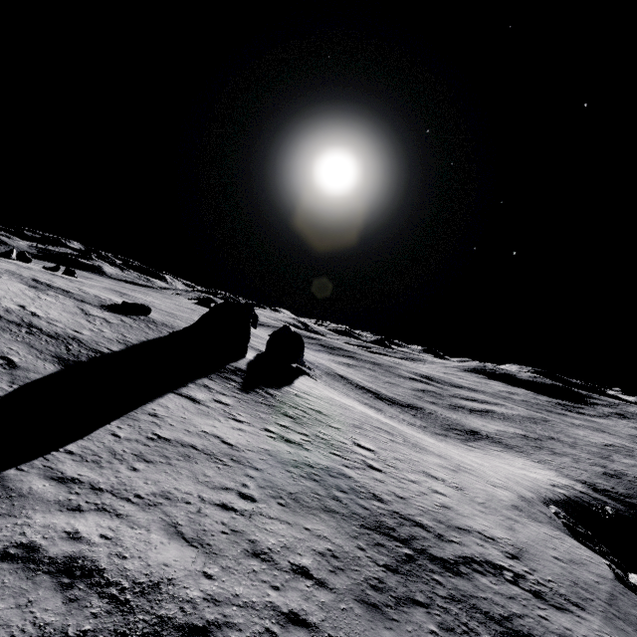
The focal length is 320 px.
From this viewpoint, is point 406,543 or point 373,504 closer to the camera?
point 406,543

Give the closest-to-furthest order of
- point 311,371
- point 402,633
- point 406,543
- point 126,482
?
point 402,633, point 126,482, point 406,543, point 311,371

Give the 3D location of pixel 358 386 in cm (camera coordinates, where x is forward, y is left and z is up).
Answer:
(7469, -945, -1599)

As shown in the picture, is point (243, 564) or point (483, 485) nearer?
point (243, 564)

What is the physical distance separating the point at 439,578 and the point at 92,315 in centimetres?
3215

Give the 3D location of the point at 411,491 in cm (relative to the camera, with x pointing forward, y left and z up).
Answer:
(1666, -487, -903)

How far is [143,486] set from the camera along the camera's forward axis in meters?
10.5

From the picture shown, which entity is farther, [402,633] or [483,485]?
[483,485]

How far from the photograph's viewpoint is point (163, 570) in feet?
25.1

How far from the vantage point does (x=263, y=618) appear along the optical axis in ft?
24.3

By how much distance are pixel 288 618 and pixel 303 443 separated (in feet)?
34.5

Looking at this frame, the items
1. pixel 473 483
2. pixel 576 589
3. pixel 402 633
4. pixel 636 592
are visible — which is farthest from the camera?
pixel 473 483

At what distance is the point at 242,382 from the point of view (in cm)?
2662

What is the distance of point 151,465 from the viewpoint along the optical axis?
11.8 metres

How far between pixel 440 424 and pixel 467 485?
5284 cm

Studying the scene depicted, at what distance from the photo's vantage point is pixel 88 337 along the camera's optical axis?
22.9 meters

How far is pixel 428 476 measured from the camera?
20.0m

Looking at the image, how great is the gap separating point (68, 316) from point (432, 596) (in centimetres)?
3010

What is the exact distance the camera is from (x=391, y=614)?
870 centimetres

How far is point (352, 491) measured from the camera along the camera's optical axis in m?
14.5

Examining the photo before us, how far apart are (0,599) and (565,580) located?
61.3ft

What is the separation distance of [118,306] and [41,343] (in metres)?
22.0

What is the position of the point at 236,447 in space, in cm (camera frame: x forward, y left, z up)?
(1509, 389, -611)
